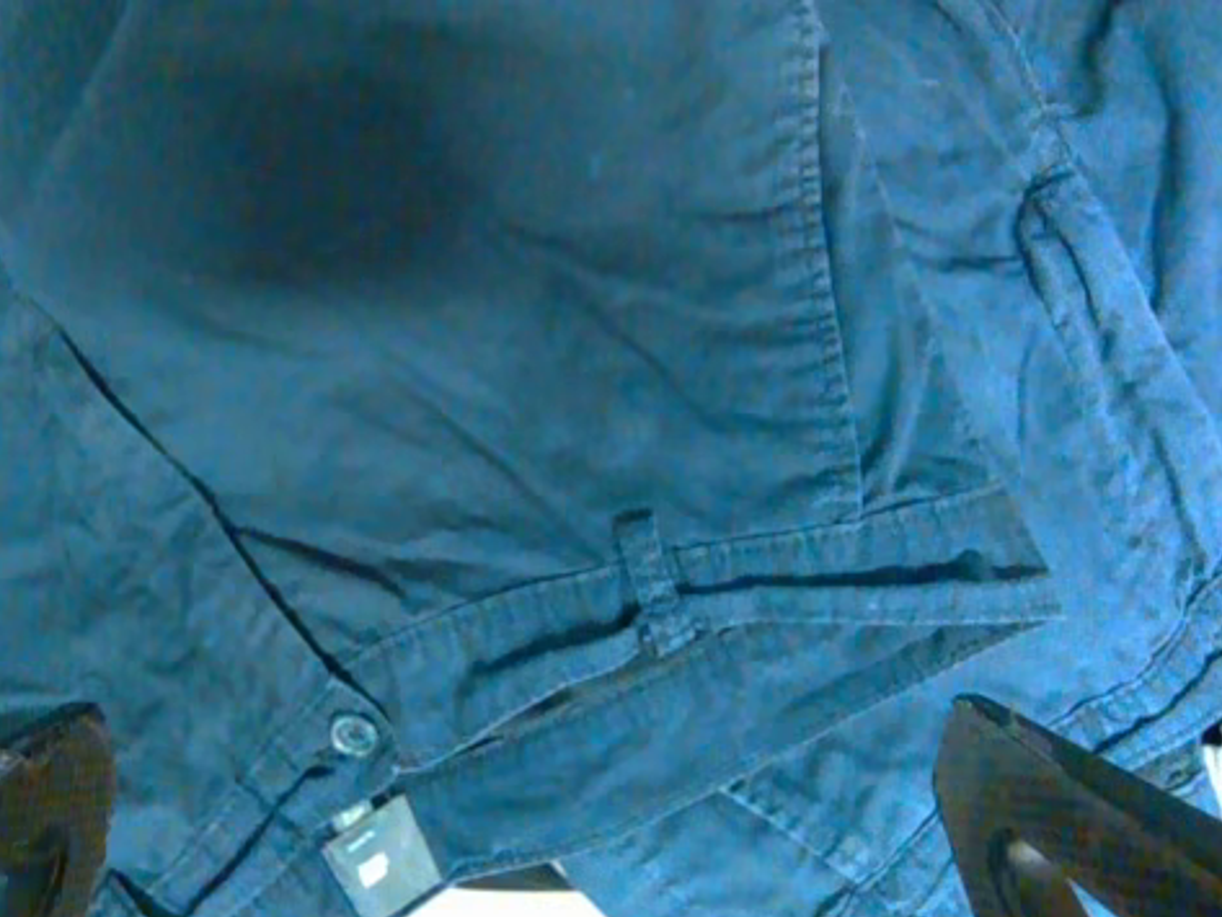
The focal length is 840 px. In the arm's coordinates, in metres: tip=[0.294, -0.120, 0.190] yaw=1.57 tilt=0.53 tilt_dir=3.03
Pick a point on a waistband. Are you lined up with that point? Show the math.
Waistband: pixel (732, 582)
Where the gripper would land: (484, 627)
Offset right in the image: about 0.074 m
Offset up in the image: about 0.014 m
Image right, in the arm's axes = (cos(yaw), sin(yaw)) = (cos(1.57), sin(1.57)) = (0.001, 1.000)
Image up, in the arm's axes = (-sin(yaw), cos(yaw)) = (-1.000, 0.001)
Move = offset right * image right + offset up * image up = 0.074 * (0.001, 1.000) + 0.014 * (-1.000, 0.001) = (-0.014, 0.074) m
Goal = tip + move = (0.294, -0.120) + (-0.014, 0.074) = (0.280, -0.046) m
Distance to move = sqrt((-0.014)^2 + 0.074^2) = 0.075 m
Lined up (within 0.02 m)? 0.075 >= 0.02, so no
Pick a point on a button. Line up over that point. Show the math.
Button: pixel (357, 737)
Where the gripper would land: (484, 627)
Offset right in the image: about -0.040 m
Offset up in the image: about -0.035 m
Image right, in the arm's axes = (cos(yaw), sin(yaw)) = (cos(1.57), sin(1.57)) = (0.001, 1.000)
Image up, in the arm's axes = (-sin(yaw), cos(yaw)) = (-1.000, 0.001)
Move = offset right * image right + offset up * image up = -0.040 * (0.001, 1.000) + (-0.035) * (-1.000, 0.001) = (0.035, -0.040) m
Goal = tip + move = (0.294, -0.120) + (0.035, -0.040) = (0.329, -0.160) m
Distance to move = sqrt(0.035^2 + (-0.040)^2) = 0.053 m
Lined up before moving (within 0.02 m)? 0.053 >= 0.02, so no
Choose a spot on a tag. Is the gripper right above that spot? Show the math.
Tag: pixel (375, 853)
Where the gripper would land: (484, 627)
Offset right in the image: about -0.035 m
Offset up in the image: about -0.074 m
Image right, in the arm's axes = (cos(yaw), sin(yaw)) = (cos(1.57), sin(1.57)) = (0.001, 1.000)
Image up, in the arm's axes = (-sin(yaw), cos(yaw)) = (-1.000, 0.001)
Move = offset right * image right + offset up * image up = -0.035 * (0.001, 1.000) + (-0.074) * (-1.000, 0.001) = (0.074, -0.035) m
Goal = tip + move = (0.294, -0.120) + (0.074, -0.035) = (0.368, -0.155) m
Distance to move = sqrt(0.074^2 + (-0.035)^2) = 0.082 m
Lined up (within 0.02 m)? 0.082 >= 0.02, so no
